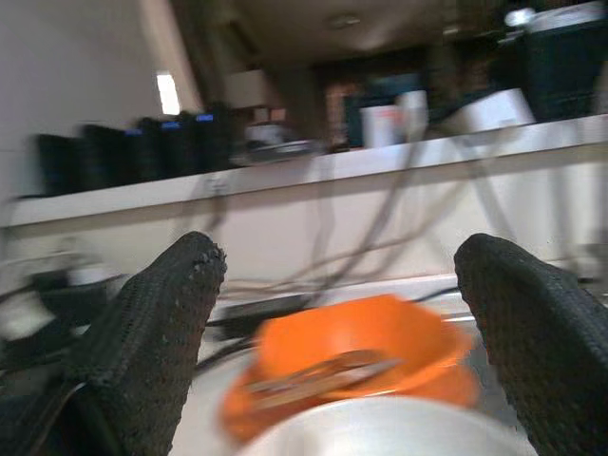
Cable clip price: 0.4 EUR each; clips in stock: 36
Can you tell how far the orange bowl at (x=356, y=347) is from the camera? 420 mm
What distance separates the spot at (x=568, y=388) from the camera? 62 mm
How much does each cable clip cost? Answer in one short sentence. Each cable clip costs 0.4 EUR.
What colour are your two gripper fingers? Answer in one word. Black
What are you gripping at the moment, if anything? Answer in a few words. Nothing, the fingers are open
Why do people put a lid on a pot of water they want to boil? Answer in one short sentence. A lid keeps the heat in, so the water boils sooner.
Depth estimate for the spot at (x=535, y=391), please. 70 mm
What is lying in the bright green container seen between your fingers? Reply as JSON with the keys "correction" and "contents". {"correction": "The container is orange, not bright green.", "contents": "a blurred brownish, elongated object"}
